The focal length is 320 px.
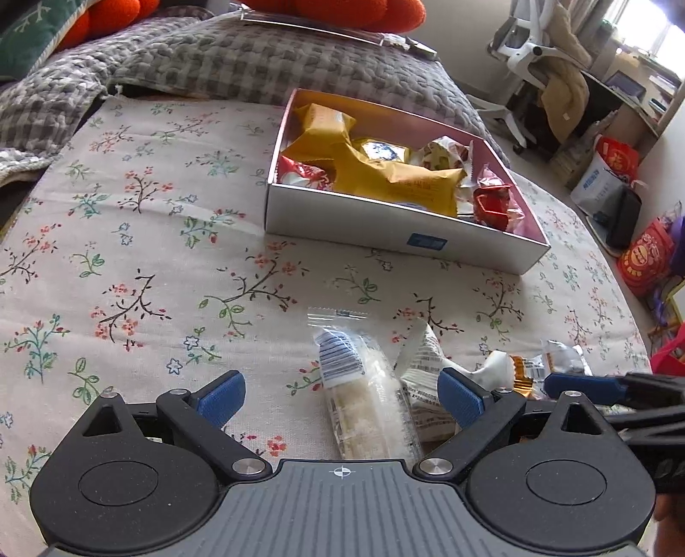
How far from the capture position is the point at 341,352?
15.2 cm

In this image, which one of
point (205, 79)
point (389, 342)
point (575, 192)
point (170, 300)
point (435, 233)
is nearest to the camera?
point (170, 300)

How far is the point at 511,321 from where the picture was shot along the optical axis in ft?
0.81

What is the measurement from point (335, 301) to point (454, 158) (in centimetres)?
19.2

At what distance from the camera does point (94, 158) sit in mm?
221

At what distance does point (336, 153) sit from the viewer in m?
0.23

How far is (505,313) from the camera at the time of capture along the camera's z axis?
9.79 inches

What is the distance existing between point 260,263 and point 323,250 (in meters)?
0.05

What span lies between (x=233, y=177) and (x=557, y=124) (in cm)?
176.6

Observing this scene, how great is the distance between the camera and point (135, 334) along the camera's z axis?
0.527 feet

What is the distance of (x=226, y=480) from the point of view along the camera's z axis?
59 mm

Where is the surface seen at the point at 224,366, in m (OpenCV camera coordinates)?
(-0.067, 0.040, 0.169)

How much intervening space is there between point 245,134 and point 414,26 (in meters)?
0.40

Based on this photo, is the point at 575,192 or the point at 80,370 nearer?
the point at 80,370

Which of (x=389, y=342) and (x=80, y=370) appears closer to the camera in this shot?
(x=80, y=370)

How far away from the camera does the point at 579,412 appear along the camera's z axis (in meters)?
0.07

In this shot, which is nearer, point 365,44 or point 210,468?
point 210,468

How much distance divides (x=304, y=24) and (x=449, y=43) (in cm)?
191.8

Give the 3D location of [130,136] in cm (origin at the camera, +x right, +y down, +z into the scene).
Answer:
(-22.2, -16.8, 24.9)

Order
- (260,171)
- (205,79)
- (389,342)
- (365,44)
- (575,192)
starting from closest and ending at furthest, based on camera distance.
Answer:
(389,342) < (260,171) < (205,79) < (365,44) < (575,192)

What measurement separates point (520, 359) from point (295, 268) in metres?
0.18

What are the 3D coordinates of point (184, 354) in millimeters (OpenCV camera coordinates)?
(-90, 33, 165)

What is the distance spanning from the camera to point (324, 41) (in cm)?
35.7
